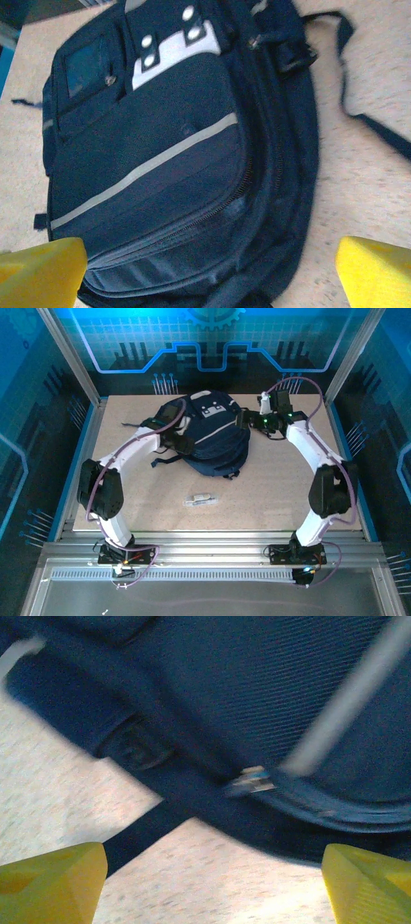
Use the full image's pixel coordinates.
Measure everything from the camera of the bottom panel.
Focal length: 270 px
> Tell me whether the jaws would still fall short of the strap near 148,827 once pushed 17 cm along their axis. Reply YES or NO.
NO
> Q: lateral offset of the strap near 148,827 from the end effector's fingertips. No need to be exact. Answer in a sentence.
Lining my fingers up with the strap near 148,827 takes a sideways move of 5 cm left.
